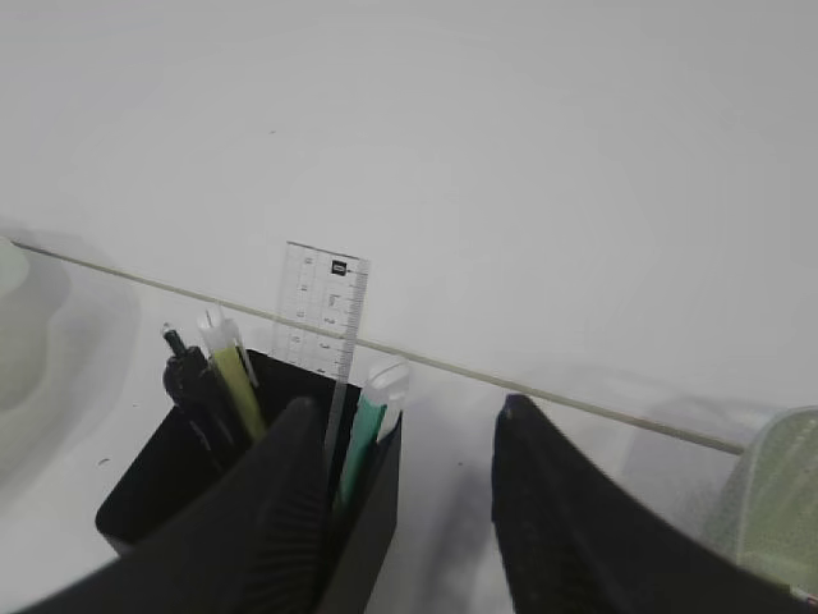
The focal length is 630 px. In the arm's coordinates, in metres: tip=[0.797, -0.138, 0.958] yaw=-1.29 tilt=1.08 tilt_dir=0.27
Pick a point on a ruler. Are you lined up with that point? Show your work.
Ruler: pixel (322, 293)
Going straight down, the gripper lands at: (388, 607)
Error right in the image ≈ -0.025 m
Error up in the image ≈ 0.075 m
Image right, in the arm's axes = (cos(yaw), sin(yaw)) = (cos(-1.29), sin(-1.29)) = (0.277, -0.961)
Image up, in the arm's axes = (-sin(yaw), cos(yaw)) = (0.961, 0.277)
Move = error right × image right + error up × image up = -0.025 × (0.277, -0.961) + 0.075 × (0.961, 0.277) = (0.065, 0.045) m
Target = tip + move = (0.797, -0.138) + (0.065, 0.045) = (0.862, -0.093) m
Distance to move = √(0.065² + 0.045²) = 0.079 m
Lined up (within 0.02 m)? 0.079 ≥ 0.02, so no
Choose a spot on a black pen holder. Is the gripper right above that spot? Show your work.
Black pen holder: pixel (171, 472)
Going straight down, the gripper lands at: (388, 607)
Error right in the image ≈ -0.077 m
Error up in the image ≈ 0.028 m
Image right, in the arm's axes = (cos(yaw), sin(yaw)) = (cos(-1.29), sin(-1.29)) = (0.277, -0.961)
Image up, in the arm's axes = (-sin(yaw), cos(yaw)) = (0.961, 0.277)
Move = error right × image right + error up × image up = -0.077 × (0.277, -0.961) + 0.028 × (0.961, 0.277) = (0.006, 0.082) m
Target = tip + move = (0.797, -0.138) + (0.006, 0.082) = (0.803, -0.056) m
Distance to move = √(0.006² + 0.082²) = 0.082 m
Lined up (within 0.02 m)? 0.082 ≥ 0.02, so no
